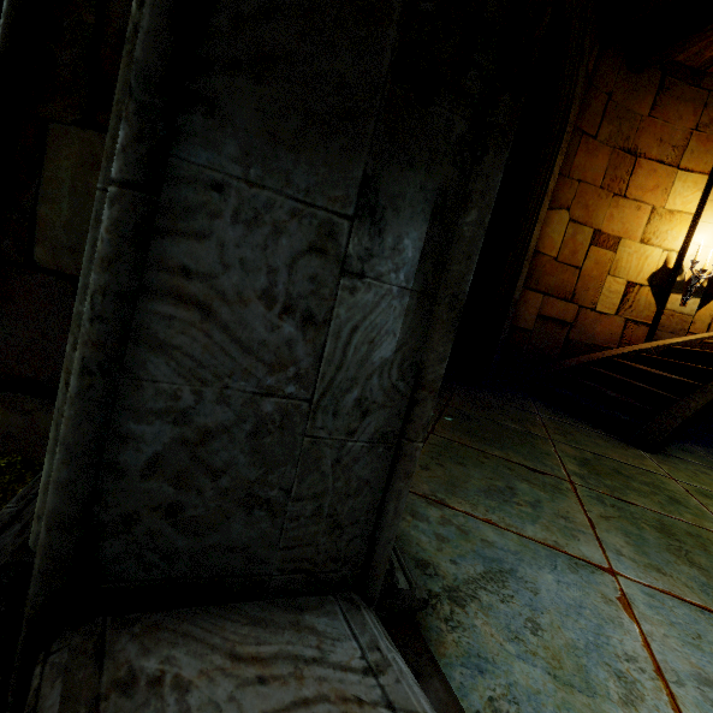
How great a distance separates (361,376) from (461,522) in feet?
4.84

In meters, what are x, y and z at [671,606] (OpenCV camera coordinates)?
(1.42, 1.13, 1.68)

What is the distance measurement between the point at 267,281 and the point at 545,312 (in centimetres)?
690

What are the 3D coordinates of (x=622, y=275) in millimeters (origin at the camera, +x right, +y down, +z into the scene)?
(4705, -1424, 6715)

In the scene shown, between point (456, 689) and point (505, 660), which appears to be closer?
point (456, 689)

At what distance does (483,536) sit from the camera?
6.18ft

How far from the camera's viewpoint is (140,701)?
26.1 inches

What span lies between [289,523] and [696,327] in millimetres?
8423

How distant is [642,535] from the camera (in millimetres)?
2296

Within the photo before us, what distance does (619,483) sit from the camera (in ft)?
10.2

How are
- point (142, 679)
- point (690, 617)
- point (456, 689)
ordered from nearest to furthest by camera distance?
1. point (142, 679)
2. point (456, 689)
3. point (690, 617)

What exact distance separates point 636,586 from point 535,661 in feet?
3.02

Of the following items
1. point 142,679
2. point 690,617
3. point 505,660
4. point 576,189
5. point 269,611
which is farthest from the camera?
point 576,189

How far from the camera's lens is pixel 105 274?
2.04ft

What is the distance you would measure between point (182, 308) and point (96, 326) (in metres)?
0.13

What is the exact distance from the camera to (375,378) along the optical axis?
869 millimetres

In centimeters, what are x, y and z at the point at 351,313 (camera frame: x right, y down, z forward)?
(-1, -9, 81)

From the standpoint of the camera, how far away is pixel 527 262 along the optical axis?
19.6ft

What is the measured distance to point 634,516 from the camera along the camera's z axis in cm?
254

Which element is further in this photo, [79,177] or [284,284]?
[79,177]

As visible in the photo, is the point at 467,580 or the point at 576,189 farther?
the point at 576,189

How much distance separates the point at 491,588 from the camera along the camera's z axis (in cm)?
153

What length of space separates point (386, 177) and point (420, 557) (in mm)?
1497
